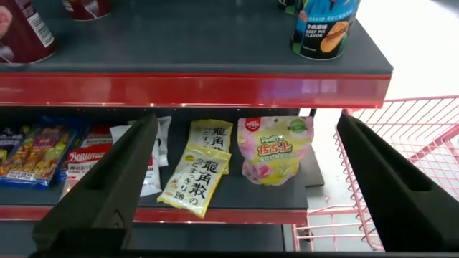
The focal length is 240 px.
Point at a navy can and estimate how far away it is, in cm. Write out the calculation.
Position in the image: (325, 18)
Edge pixels: (297, 22), (349, 31)
Size in the image = √((349 - 297)² + (31 - 22)²) = 53 px
True size ≈ 5.8 cm
Depth = focal length × true size / size in the image = 240 × 5.8 / 53 = 26.3 cm
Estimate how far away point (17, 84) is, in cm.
27.4
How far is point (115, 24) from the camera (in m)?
0.353
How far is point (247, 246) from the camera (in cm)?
95.9
